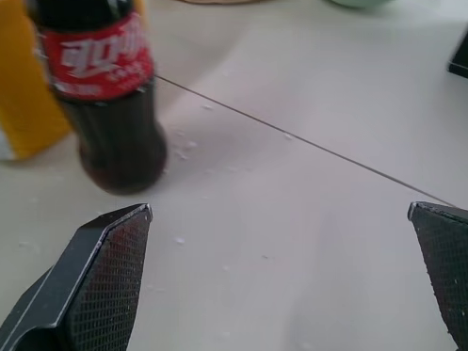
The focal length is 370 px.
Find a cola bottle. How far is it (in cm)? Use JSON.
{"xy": [92, 46], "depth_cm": 16.1}
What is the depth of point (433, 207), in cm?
9.2
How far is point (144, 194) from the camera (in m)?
0.245
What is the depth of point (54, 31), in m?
0.155
